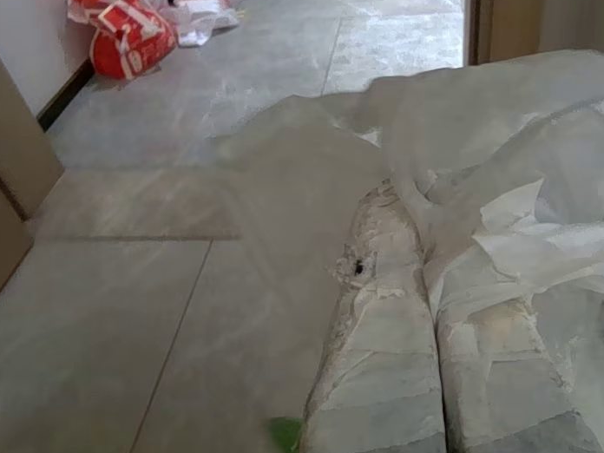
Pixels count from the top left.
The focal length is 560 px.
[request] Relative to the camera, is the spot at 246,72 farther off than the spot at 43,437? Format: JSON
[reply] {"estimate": true}
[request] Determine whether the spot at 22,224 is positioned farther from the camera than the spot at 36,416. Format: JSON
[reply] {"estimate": true}
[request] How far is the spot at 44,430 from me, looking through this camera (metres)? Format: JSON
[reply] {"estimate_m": 0.944}
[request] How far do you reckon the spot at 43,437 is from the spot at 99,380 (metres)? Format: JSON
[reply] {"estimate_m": 0.115}
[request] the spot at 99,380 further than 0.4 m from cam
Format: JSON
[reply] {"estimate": true}
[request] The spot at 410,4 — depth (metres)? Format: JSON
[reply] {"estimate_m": 1.918}
